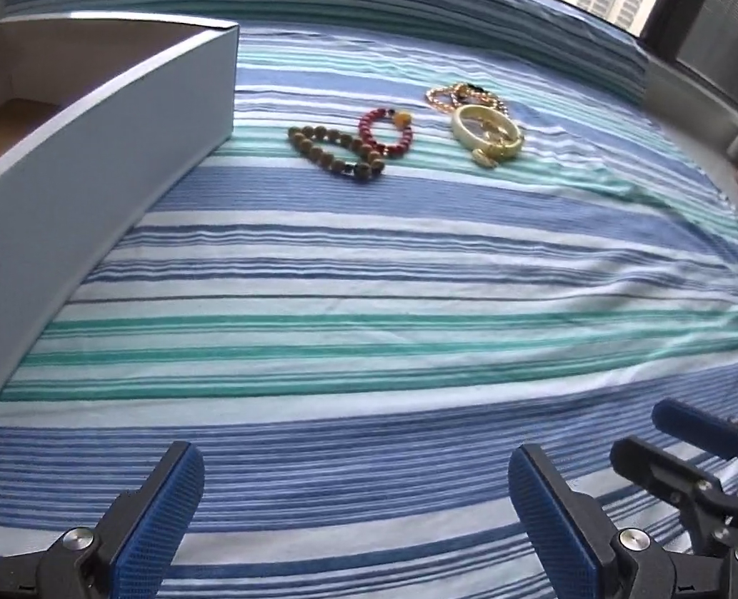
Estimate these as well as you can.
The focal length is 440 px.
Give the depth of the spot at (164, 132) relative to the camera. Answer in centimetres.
That's 24.7 centimetres.
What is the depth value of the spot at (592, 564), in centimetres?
Depth: 6.6 centimetres.
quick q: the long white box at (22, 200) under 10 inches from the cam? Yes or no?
yes
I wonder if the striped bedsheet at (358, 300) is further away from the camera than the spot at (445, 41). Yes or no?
no
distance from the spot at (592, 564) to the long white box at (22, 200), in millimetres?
Just about 239 millimetres.
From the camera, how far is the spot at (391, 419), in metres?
Approximately 0.212 metres.
